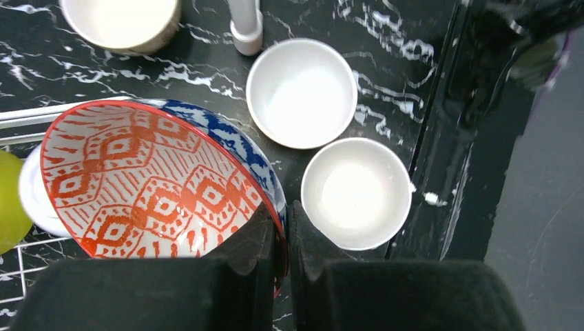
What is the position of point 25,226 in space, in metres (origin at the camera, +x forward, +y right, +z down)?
(0.295, -0.262, 0.059)

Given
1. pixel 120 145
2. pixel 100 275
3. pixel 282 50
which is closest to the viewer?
pixel 100 275

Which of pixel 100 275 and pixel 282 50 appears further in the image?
pixel 282 50

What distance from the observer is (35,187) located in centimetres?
25.1

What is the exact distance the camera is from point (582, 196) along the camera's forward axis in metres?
0.382

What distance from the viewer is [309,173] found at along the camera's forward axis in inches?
12.09

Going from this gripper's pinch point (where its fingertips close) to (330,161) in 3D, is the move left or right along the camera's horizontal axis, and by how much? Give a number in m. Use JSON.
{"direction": "right", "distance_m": 0.050}

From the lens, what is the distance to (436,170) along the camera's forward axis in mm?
376

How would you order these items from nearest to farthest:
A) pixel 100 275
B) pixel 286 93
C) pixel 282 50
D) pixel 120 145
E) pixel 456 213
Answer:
pixel 100 275, pixel 120 145, pixel 282 50, pixel 286 93, pixel 456 213

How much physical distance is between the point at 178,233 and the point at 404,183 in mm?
232

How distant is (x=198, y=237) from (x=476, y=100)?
1.244 ft

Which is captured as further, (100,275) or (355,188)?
(355,188)

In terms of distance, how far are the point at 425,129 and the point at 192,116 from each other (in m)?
0.341

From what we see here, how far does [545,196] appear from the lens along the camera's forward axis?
380 millimetres

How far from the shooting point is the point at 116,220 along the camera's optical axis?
0.162 meters

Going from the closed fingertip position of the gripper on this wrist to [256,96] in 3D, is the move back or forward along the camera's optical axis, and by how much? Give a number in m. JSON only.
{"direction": "forward", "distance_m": 0.170}

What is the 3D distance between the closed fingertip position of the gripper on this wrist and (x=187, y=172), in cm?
5.6

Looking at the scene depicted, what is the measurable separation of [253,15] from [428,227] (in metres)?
0.318

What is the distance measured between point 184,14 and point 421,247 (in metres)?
0.414

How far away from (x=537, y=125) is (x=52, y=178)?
50.7 centimetres

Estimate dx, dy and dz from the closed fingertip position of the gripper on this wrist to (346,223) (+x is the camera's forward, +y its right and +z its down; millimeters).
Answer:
(188, 71, 45)

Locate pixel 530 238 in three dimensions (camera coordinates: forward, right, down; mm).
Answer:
(376, 312, 90)

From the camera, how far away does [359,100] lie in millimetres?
374

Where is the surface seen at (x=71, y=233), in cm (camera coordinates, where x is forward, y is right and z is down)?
(14.8, -10.8, 3.3)

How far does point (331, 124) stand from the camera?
329 millimetres

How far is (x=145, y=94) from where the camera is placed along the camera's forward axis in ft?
1.177
